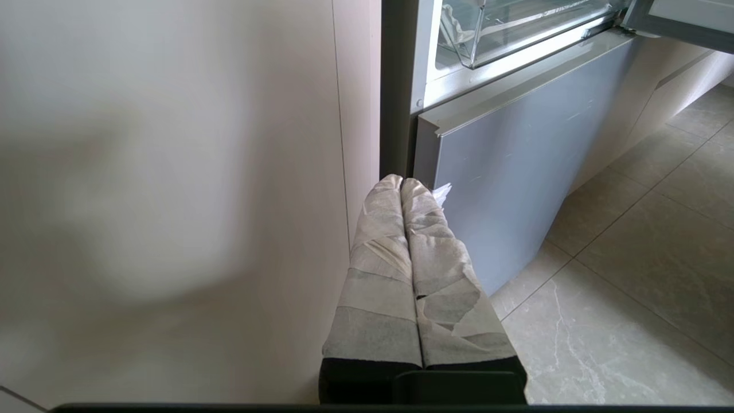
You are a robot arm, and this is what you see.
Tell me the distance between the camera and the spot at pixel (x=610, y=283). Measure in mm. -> 1259
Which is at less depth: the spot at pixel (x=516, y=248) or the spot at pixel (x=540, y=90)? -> spot at pixel (x=540, y=90)
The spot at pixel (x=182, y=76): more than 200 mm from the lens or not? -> yes
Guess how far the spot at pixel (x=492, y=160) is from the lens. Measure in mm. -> 636
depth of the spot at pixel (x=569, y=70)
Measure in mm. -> 634
